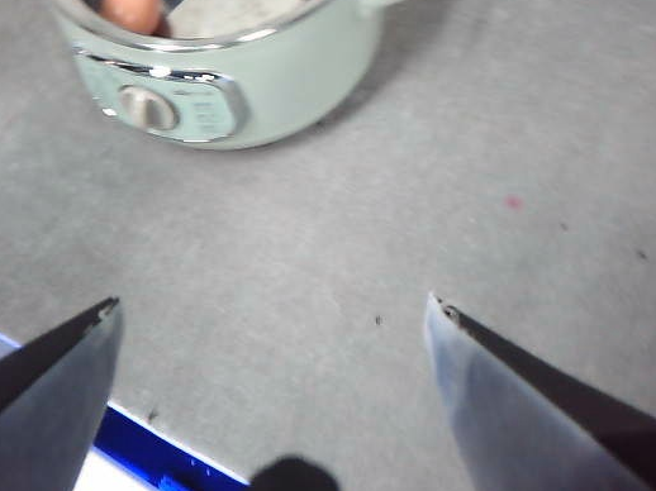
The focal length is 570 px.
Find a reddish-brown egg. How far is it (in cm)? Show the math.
Position in the image: (132, 3)
Opposite edges: (101, 3), (161, 3)
Apparent span = 161 - 101 = 60 px
True span ≈ 4.4 cm
Distance = focal length × true span / apparent span = 570 × 4.4 / 60 = 41.8 cm
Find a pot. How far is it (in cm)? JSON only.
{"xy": [226, 14], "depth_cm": 47.1}
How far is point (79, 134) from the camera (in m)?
0.472
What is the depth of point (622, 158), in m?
0.421
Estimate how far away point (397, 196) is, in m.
0.425
